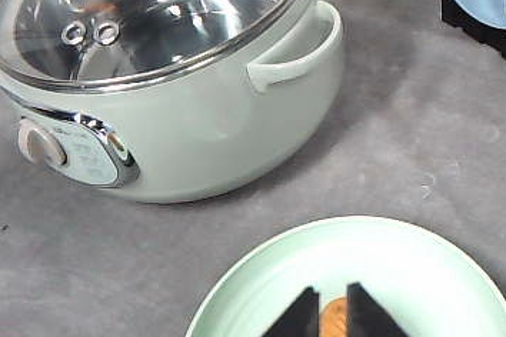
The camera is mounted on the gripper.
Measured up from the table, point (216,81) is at 4.7 in.
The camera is 15.0 in above the table.
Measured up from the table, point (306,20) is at 4.6 in.
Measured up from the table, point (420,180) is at 0.0 in.
